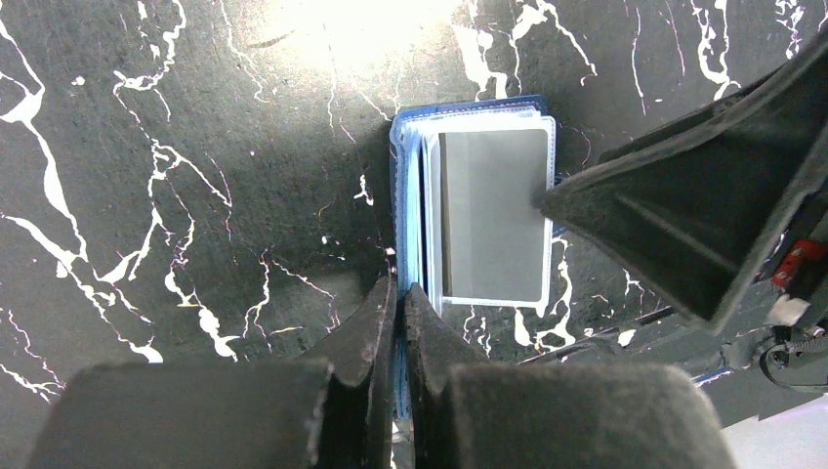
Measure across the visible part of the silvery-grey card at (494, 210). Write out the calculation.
Physical span ~ 8.3 cm
Edge pixels: (494, 131), (494, 298)
Span in pixels = 298 - 131 = 167 px
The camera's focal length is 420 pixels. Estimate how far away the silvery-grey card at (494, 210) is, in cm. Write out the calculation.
Distance = focal length * physical span / span in pixels = 420 * 8.3 / 167 = 20.9 cm
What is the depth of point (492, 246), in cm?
20.7
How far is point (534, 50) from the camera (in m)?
0.207
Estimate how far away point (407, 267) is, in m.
0.136
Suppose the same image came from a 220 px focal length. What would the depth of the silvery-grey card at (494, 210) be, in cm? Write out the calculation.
Distance = focal length * physical span / span in pixels = 220 * 8.3 / 167 = 10.9 cm
